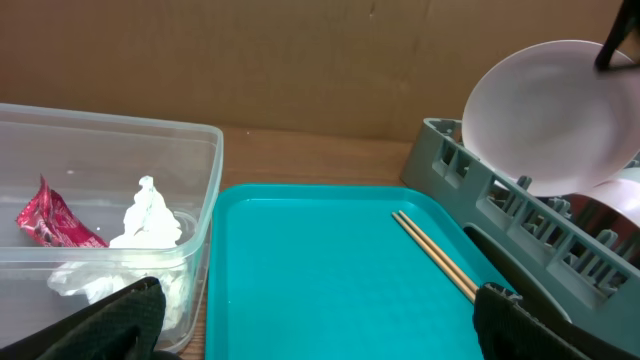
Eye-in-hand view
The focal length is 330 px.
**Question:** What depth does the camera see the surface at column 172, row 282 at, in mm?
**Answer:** Approximately 201 mm.

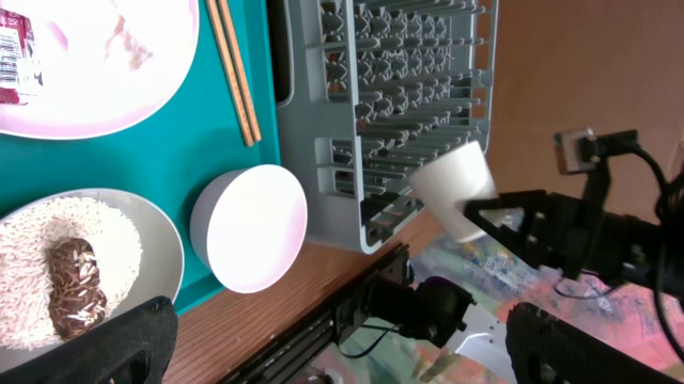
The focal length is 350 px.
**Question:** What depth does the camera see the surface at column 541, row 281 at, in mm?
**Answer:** Approximately 939 mm.

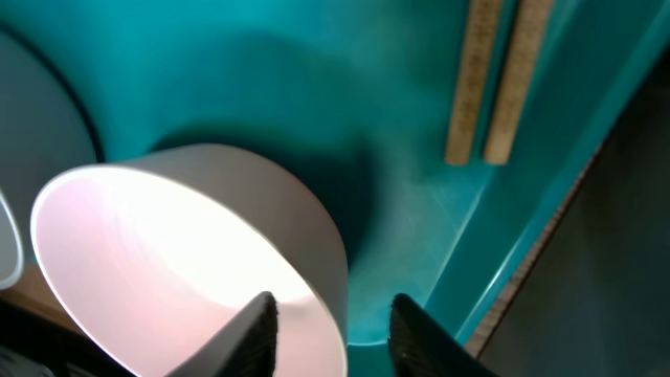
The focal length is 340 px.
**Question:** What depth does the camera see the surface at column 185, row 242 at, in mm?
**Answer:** Approximately 160 mm.

